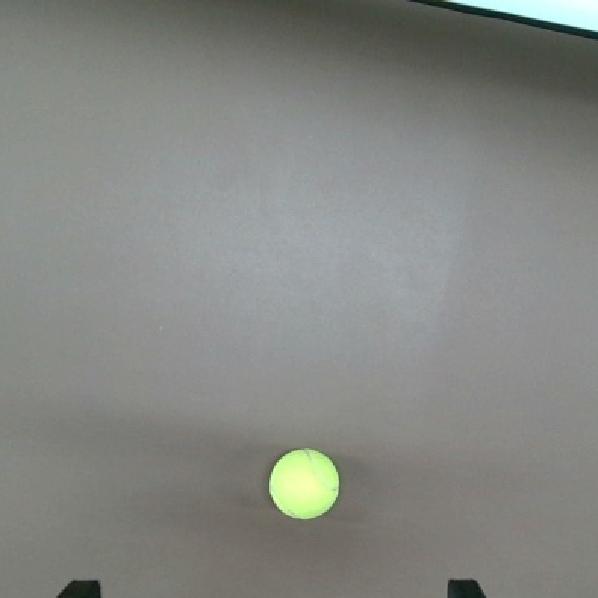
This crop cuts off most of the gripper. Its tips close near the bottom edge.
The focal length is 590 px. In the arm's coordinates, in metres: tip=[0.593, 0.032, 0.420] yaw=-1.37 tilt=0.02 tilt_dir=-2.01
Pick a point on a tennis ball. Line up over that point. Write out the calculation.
Tennis ball: pixel (305, 485)
Going straight down, the gripper lands at: (295, 389)
Error right in the picture ≈ 0.007 m
Error up in the picture ≈ -0.082 m
Picture right, in the arm's axes = (cos(yaw), sin(yaw)) = (cos(-1.37), sin(-1.37)) = (0.199, -0.980)
Picture up, in the arm's axes = (-sin(yaw), cos(yaw)) = (0.980, 0.199)
Move = error right × picture right + error up × picture up = 0.007 × (0.199, -0.980) + (-0.082) × (0.980, 0.199) = (-0.079, -0.023) m
Target = tip + move = (0.593, 0.032) + (-0.079, -0.023) = (0.514, 0.009) m
Length of the move = √((-0.079)² + (-0.023)²) = 0.082 m
Lined up before moving (within 0.02 m)? 0.082 ≥ 0.02, so no
